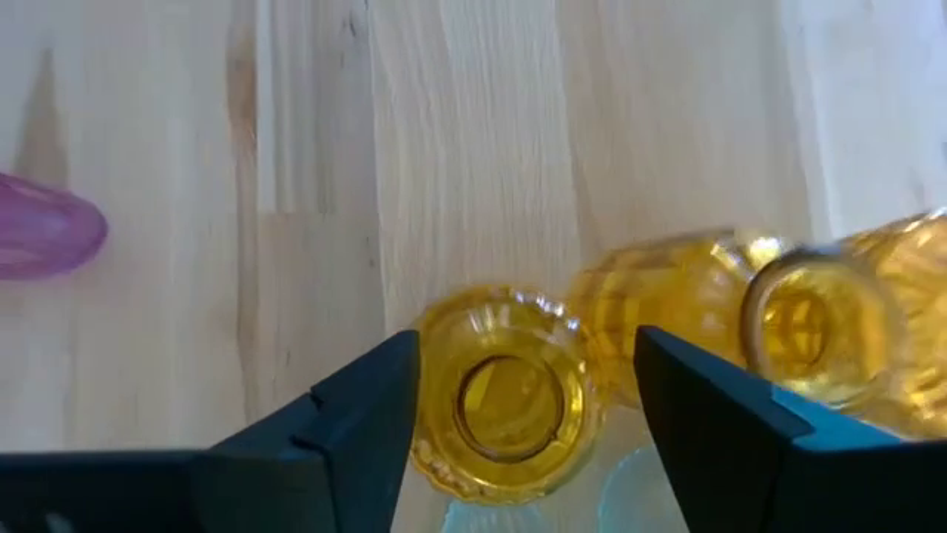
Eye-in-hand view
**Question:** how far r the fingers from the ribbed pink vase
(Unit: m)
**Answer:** 0.231 m.

